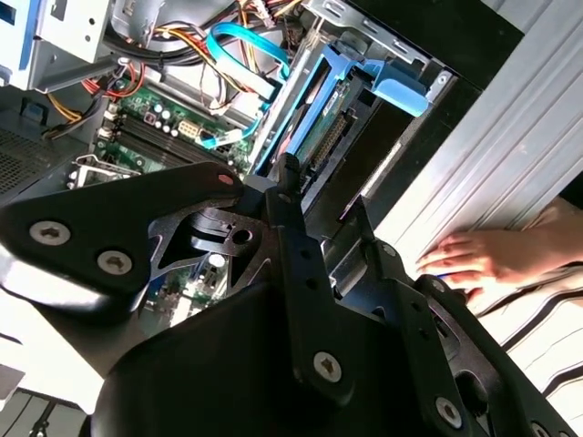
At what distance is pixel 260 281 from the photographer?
9.5cm

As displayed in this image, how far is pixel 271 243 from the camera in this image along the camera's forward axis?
97mm

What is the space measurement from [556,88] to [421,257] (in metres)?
0.248

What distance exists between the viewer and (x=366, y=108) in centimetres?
13.5

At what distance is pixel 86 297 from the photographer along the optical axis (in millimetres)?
64

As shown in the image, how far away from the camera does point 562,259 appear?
45.7cm

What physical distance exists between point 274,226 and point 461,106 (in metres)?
0.176

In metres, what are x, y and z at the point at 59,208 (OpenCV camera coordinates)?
(-0.047, -0.002, 0.073)

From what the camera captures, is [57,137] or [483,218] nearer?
[57,137]

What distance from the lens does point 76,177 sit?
38.4cm

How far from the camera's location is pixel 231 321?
0.073 m

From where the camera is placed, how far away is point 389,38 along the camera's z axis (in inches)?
8.16

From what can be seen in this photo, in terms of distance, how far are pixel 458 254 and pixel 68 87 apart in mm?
486

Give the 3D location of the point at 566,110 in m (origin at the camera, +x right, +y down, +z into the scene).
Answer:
(0.308, -0.119, 0.398)

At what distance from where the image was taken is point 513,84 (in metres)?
0.384

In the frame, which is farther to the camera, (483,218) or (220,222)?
(483,218)

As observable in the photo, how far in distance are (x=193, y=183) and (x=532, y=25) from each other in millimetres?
413

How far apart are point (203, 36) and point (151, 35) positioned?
0.048 metres

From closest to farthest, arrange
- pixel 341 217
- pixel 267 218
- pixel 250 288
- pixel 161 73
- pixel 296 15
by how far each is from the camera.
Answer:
pixel 250 288 → pixel 267 218 → pixel 341 217 → pixel 296 15 → pixel 161 73

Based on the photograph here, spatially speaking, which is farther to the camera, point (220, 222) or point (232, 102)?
point (232, 102)

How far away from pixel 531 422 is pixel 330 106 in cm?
12.3

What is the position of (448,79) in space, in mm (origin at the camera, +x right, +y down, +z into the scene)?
(97, -84, 219)

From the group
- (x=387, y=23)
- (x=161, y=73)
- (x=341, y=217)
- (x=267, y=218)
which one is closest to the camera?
(x=267, y=218)
